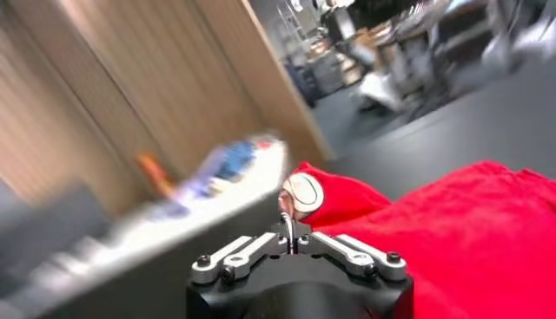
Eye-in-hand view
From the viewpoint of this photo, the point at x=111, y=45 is 1.22 meters away.
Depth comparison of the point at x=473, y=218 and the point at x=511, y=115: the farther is the point at x=511, y=115.
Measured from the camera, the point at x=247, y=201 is 0.67 meters away.
